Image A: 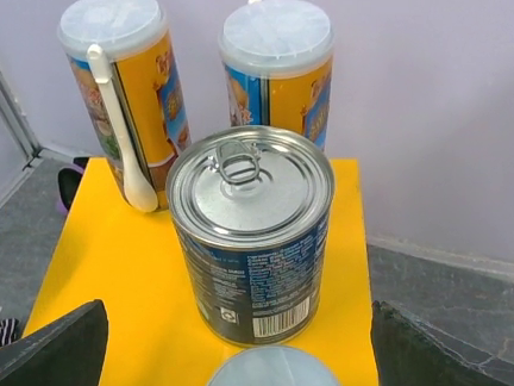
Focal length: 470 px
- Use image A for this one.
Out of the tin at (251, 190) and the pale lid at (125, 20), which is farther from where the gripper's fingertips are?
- The pale lid
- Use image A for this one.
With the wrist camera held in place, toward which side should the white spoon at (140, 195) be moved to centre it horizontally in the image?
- Right
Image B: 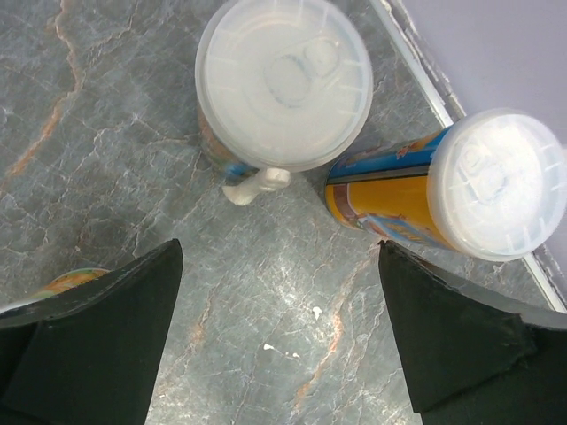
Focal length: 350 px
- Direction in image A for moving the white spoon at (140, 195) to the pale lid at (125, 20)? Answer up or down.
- Up
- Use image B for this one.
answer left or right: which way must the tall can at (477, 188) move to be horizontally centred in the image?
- Left
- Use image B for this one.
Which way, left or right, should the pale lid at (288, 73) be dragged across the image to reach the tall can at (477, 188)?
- Right
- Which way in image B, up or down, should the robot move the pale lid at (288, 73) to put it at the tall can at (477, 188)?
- Down
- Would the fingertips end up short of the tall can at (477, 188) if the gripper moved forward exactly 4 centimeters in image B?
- No
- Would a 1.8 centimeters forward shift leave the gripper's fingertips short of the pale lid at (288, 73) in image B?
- Yes
